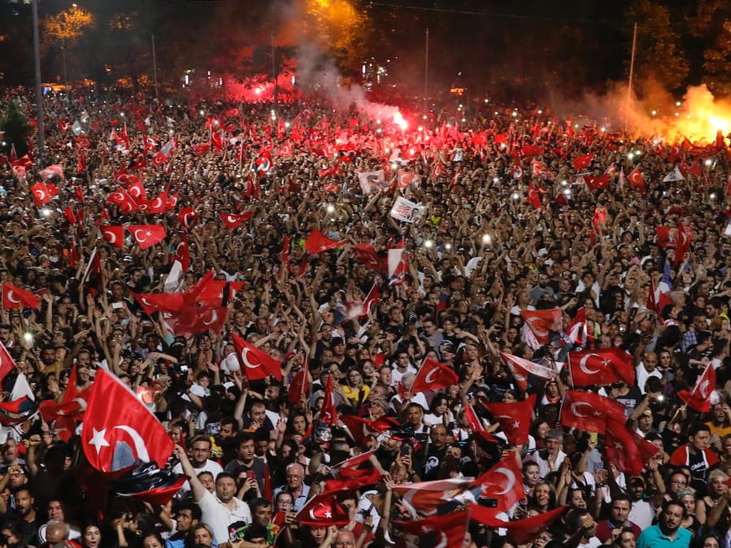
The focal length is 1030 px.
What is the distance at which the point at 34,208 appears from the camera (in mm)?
18430

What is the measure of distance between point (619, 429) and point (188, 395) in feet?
12.2

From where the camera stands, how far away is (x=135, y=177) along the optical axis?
1950 cm

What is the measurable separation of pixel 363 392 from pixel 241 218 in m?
7.79

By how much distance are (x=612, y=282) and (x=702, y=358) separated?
2616 millimetres

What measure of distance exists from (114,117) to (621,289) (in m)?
37.2

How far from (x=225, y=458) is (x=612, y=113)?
42330 millimetres

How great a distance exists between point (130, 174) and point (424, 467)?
1476cm

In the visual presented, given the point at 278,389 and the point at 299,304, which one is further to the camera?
the point at 299,304

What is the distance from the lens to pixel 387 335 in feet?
34.3

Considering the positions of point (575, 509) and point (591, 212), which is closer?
point (575, 509)

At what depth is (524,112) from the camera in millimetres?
48234

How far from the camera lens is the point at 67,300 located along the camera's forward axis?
11864 millimetres

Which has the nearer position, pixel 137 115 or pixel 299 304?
pixel 299 304

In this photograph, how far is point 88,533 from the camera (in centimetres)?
622

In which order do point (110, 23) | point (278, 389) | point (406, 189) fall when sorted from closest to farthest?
1. point (278, 389)
2. point (406, 189)
3. point (110, 23)

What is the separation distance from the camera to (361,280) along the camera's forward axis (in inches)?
515

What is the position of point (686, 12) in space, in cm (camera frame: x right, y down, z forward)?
(1341, -1092, 4374)

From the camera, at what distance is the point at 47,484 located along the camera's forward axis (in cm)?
717

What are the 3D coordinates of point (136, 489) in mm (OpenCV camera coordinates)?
(-1507, 1413, 6682)

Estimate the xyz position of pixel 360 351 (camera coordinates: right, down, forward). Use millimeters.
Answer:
(-49, 740, 9784)

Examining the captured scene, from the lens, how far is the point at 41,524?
6.70 m

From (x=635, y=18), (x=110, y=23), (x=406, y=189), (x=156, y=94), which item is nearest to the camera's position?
(x=406, y=189)
